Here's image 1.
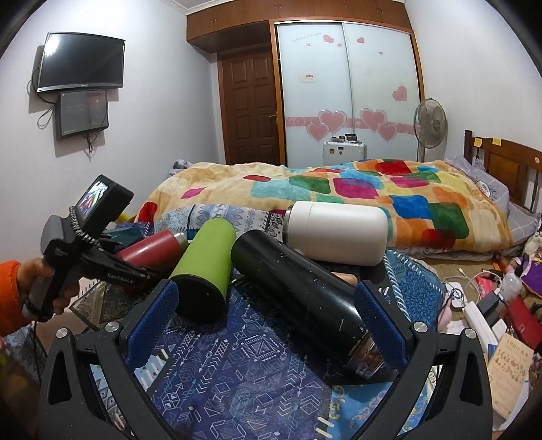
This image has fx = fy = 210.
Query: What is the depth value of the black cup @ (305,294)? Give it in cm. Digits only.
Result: 16.1
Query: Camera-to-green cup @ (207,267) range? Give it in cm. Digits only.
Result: 20.1
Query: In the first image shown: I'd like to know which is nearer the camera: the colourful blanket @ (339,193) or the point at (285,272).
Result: point at (285,272)
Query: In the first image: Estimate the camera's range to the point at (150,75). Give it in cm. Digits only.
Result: 130.3
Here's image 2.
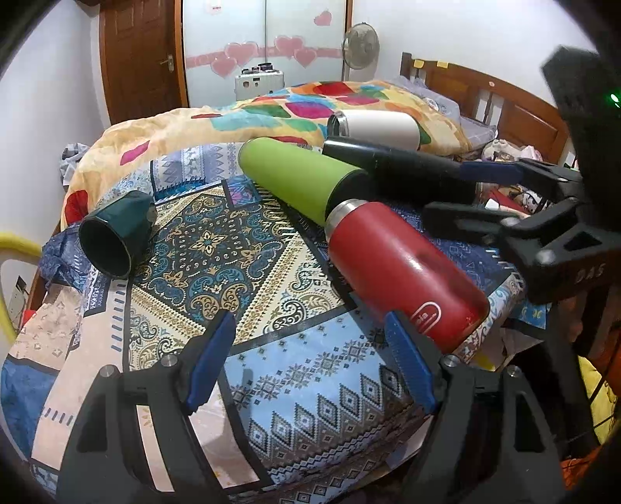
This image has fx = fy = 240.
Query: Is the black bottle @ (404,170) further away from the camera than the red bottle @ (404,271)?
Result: Yep
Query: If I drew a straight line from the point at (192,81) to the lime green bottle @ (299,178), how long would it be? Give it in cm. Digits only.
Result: 200.6
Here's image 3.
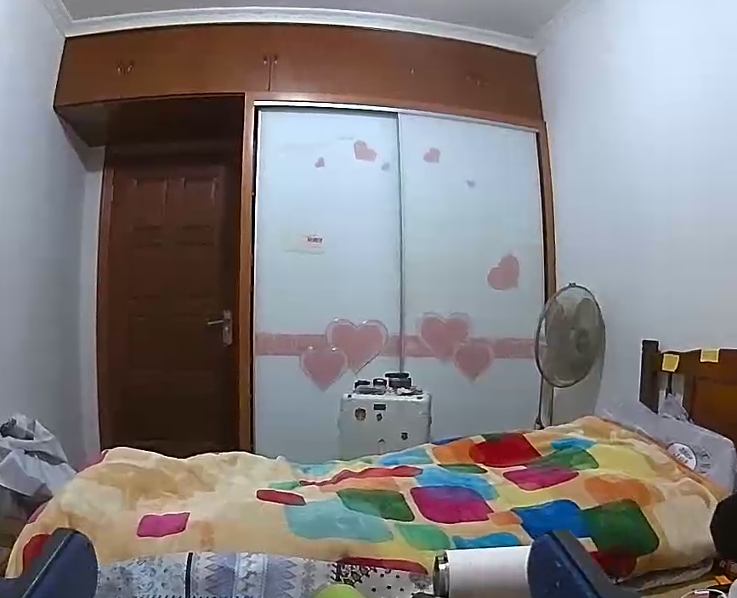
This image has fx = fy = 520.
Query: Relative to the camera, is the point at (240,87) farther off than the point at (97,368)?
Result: Nope
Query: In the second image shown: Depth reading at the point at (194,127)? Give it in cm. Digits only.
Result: 47.2
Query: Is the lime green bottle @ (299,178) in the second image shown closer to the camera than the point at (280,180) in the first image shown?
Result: Yep
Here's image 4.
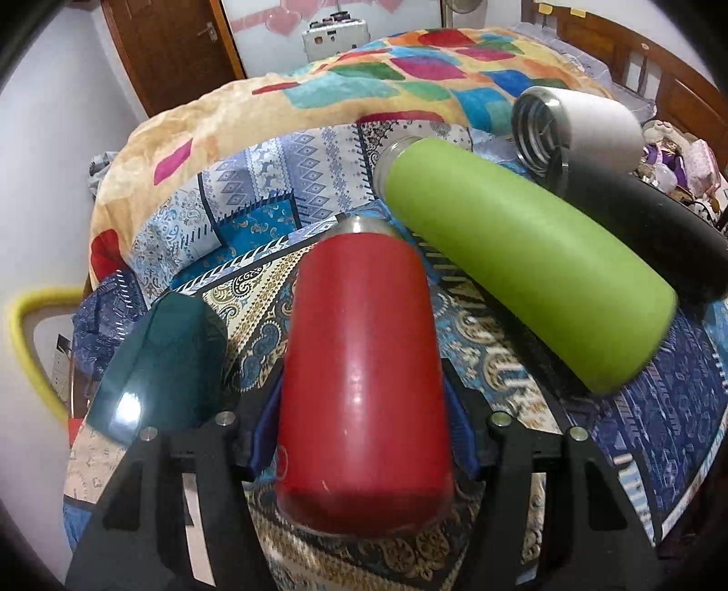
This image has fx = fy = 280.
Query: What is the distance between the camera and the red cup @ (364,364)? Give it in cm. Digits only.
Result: 8.3
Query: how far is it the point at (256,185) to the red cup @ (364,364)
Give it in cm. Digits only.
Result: 30.2
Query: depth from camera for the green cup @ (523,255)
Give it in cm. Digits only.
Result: 10.1
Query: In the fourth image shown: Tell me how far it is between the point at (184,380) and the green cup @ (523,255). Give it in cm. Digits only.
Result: 15.5
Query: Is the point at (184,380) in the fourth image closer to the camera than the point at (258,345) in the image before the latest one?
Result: Yep
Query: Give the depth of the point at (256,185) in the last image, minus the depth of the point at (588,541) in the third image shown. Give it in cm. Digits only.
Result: -55.9
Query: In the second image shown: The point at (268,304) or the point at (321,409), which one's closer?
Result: point at (321,409)
